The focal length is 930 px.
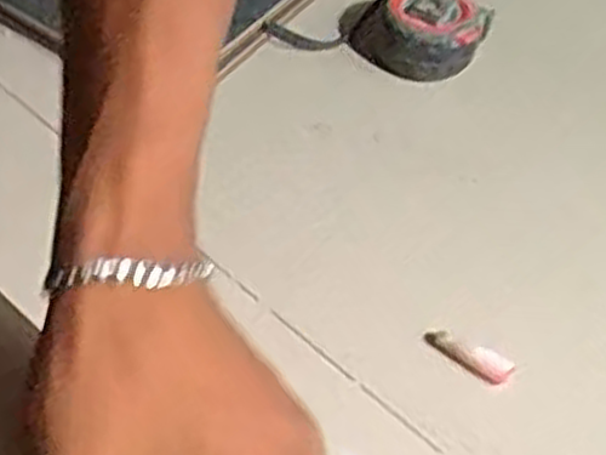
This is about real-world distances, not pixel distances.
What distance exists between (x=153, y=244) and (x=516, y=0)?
1.575 feet

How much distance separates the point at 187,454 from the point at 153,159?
86 mm

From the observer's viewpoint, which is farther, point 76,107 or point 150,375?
point 76,107

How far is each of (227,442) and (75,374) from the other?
4.8 centimetres

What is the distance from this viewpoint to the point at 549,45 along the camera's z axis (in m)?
0.667

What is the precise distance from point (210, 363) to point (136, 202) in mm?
53

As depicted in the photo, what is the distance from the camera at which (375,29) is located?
0.561 metres

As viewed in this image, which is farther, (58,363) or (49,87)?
(49,87)

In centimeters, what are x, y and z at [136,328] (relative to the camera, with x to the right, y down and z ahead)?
(-4.7, 2.9, 26.4)

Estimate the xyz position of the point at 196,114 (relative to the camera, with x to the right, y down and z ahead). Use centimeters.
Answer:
(-3.3, -3.5, 28.8)

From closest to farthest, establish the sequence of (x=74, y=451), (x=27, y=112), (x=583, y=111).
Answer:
(x=74, y=451) → (x=27, y=112) → (x=583, y=111)

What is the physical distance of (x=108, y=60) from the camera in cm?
28.3

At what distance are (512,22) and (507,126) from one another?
75 mm

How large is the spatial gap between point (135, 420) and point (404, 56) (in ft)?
1.133

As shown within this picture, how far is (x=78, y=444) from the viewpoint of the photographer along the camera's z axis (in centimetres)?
25.0

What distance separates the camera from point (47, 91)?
1.776 ft

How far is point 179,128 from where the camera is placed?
0.929 feet

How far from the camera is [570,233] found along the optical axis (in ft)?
2.193

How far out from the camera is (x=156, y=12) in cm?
28.5

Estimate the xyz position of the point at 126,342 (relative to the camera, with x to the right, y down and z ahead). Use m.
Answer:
(-0.050, 0.032, 0.261)

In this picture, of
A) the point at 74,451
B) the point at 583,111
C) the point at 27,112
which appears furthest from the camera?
the point at 583,111

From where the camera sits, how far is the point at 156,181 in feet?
0.906

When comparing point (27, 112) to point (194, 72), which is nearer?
point (194, 72)
